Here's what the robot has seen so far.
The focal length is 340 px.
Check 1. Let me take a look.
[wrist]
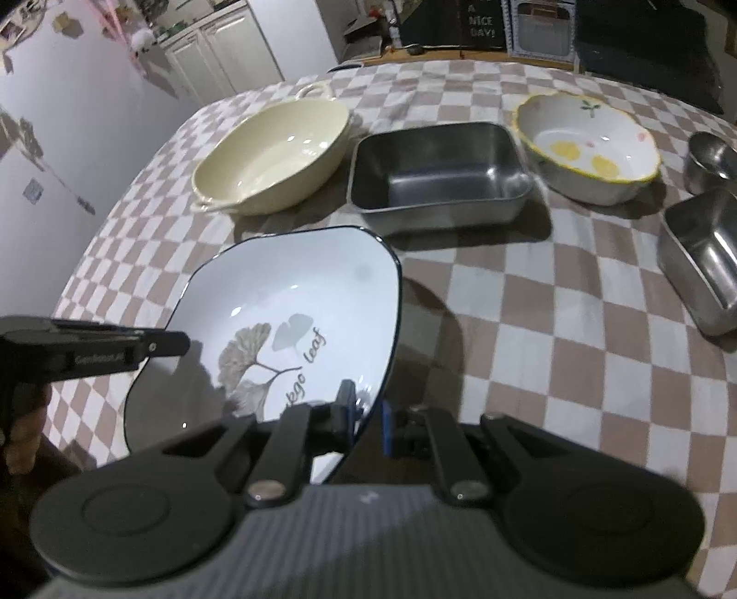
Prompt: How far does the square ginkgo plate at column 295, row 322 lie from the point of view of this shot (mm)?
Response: 212 millimeters

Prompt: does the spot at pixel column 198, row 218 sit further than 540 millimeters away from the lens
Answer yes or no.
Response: no

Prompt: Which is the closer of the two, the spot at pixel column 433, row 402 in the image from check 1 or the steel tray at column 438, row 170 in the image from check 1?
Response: the spot at pixel column 433, row 402 in the image from check 1

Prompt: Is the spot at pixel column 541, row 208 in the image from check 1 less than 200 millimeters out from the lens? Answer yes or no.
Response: no

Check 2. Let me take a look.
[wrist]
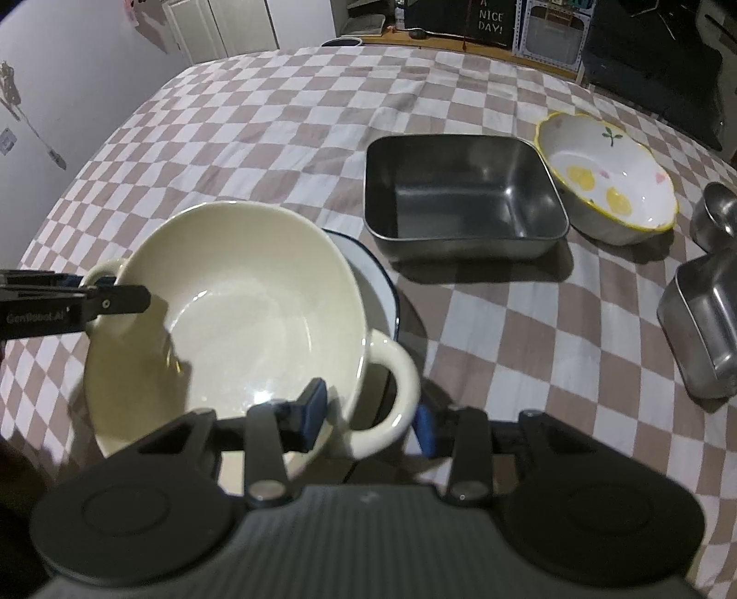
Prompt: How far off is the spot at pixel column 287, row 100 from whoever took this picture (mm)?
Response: 362 millimeters

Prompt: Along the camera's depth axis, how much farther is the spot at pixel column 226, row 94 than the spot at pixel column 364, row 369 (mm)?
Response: 263 millimeters

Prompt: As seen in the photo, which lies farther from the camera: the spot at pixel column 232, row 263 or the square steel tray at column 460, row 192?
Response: the square steel tray at column 460, row 192

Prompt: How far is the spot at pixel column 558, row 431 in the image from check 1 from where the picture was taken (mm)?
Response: 175 millimeters

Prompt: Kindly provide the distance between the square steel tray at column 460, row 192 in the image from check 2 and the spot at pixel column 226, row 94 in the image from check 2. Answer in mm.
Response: 388 millimeters

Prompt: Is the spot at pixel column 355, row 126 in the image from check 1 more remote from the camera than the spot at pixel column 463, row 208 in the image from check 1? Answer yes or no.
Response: yes

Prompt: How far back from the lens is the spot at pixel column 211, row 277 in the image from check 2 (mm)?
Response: 200 millimeters

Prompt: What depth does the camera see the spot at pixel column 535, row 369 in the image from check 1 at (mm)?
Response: 197 millimeters

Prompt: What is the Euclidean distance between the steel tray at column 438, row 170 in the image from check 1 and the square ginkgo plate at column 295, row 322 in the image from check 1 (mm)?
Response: 193 millimeters

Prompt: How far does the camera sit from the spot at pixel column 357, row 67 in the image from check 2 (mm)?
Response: 387 millimeters

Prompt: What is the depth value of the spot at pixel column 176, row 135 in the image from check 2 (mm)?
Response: 365 millimeters

